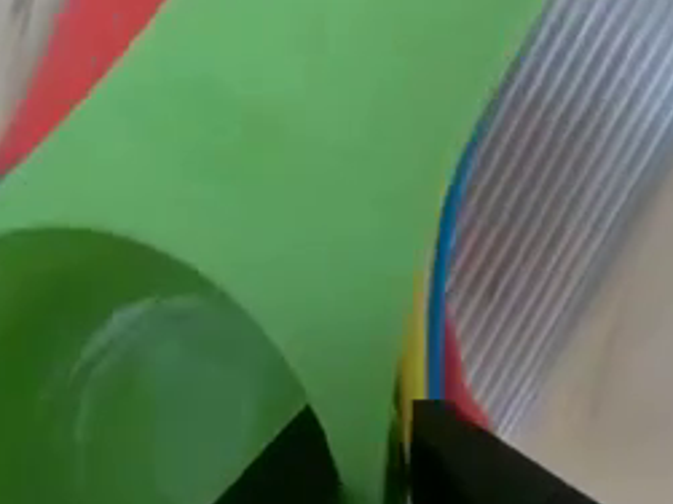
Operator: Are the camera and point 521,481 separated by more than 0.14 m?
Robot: no
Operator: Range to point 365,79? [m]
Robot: 0.100 m
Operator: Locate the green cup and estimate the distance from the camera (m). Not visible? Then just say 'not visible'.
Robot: 71,416, 0.139 m
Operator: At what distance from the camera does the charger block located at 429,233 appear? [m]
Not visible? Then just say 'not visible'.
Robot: not visible
